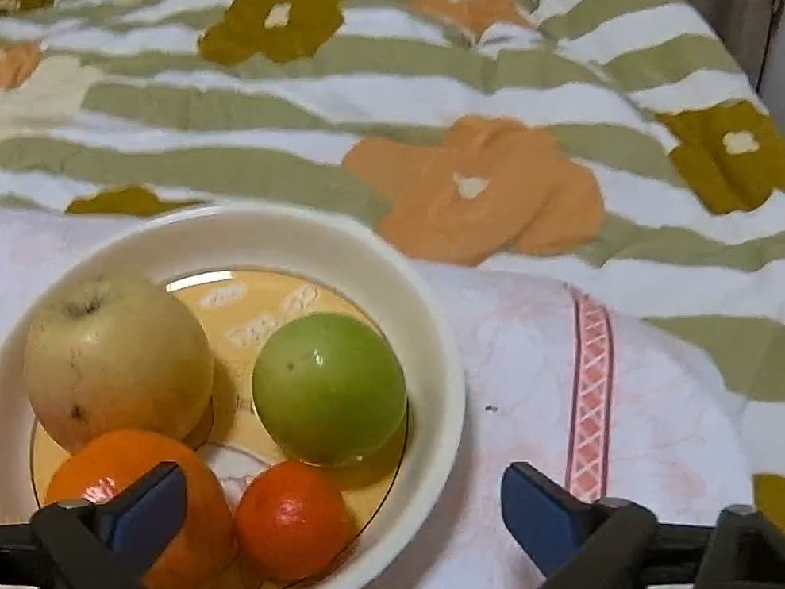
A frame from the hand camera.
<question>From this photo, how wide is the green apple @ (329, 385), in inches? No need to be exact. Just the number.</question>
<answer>2</answer>
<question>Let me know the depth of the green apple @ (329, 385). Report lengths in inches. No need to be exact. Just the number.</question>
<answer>7</answer>
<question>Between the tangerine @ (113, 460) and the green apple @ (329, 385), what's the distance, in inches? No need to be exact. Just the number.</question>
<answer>3</answer>
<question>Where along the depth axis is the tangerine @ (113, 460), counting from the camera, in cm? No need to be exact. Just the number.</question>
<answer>17</answer>
